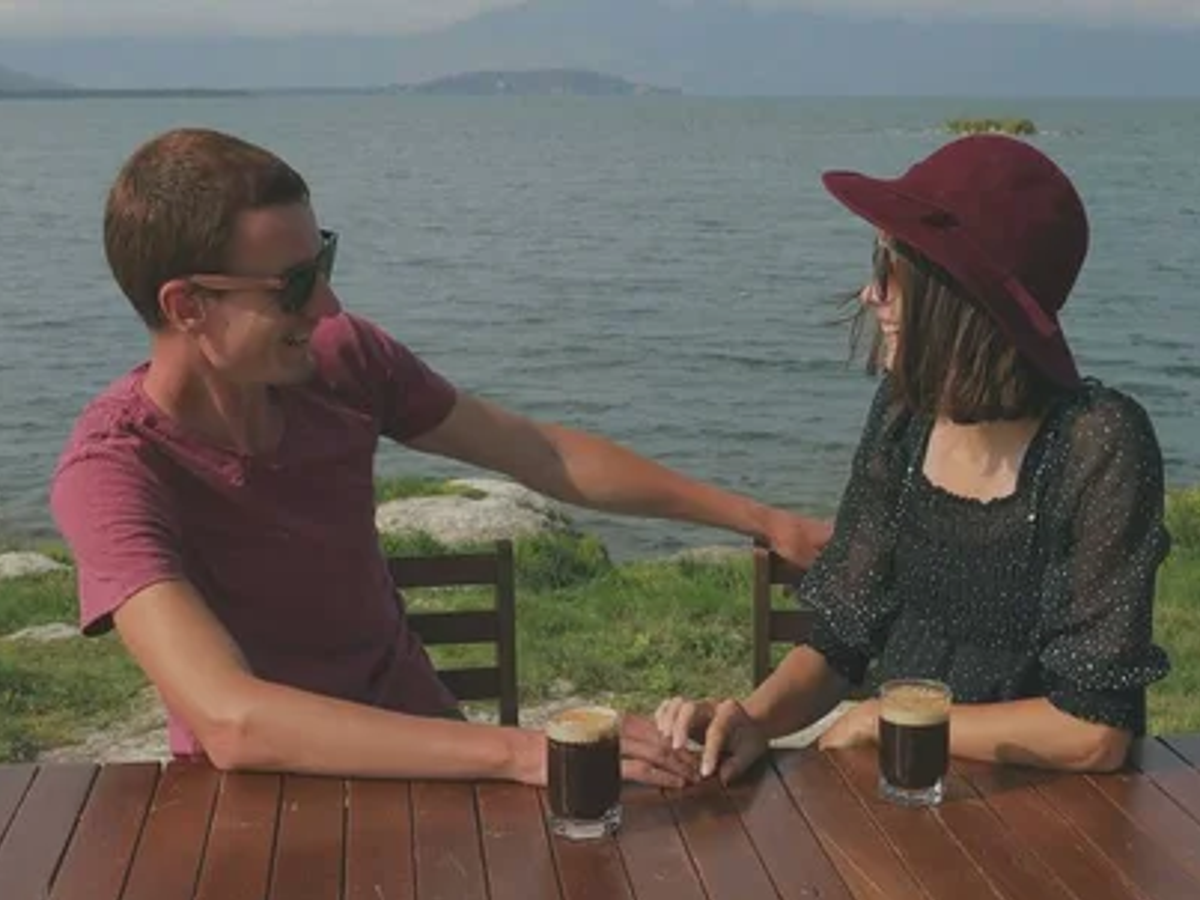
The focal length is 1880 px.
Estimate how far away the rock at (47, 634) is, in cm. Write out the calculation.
Edges: (4, 638), (78, 630)
Physical size ~ 36.4 cm
Size in the image = sqrt((78 - 4)**2 + (638 - 630)**2) = 74 px
Depth = focal length * physical size / size in the image = 1880 * 36.4 / 74 = 924.8 cm
